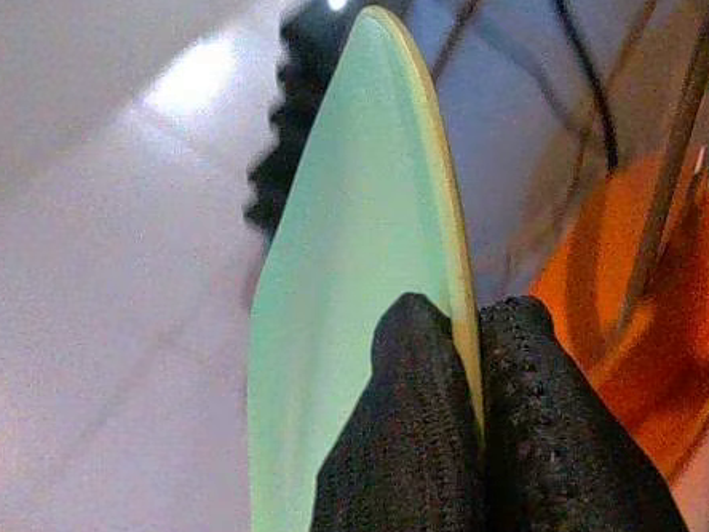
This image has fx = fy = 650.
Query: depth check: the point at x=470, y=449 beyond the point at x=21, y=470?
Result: No
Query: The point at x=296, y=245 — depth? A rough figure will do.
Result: 9 inches
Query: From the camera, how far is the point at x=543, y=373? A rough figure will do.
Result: 3 inches
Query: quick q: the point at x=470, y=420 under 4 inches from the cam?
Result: Yes
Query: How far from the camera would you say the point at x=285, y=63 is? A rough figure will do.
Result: 26 inches
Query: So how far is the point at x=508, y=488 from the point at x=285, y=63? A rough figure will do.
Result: 25 inches
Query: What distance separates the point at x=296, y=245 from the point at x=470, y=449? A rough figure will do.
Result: 7 inches
